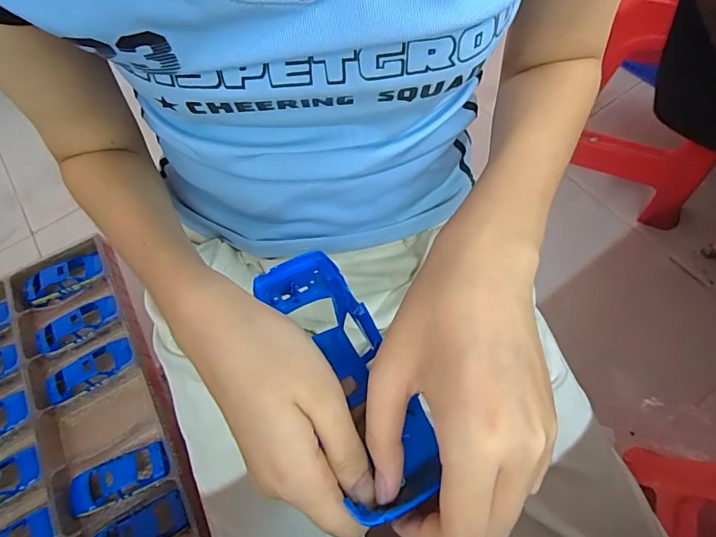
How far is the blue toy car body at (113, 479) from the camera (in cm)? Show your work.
Endpoints: (69, 499), (168, 456)
Physical span ≈ 13.8 cm
Span in pixels = √((168 - 69)² + (499 - 456)²) = 108 px
Focal length ≈ 440 px
Distance = focal length · physical span / span in pixels = 440 · 13.8 / 108 = 56.2 cm
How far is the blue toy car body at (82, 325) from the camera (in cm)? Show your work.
Endpoints: (36, 345), (118, 307)
Physical span ≈ 13.9 cm
Span in pixels = √((118 - 36)² + (345 - 307)²) = 90 px
Distance = focal length · physical span / span in pixels = 440 · 13.9 / 90 = 68.0 cm
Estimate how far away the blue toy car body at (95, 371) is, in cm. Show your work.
Endpoints: (46, 395), (131, 348)
Physical span ≈ 14.2 cm
Span in pixels = √((131 - 46)² + (395 - 348)²) = 97 px
Distance = focal length · physical span / span in pixels = 440 · 14.2 / 97 = 64.4 cm
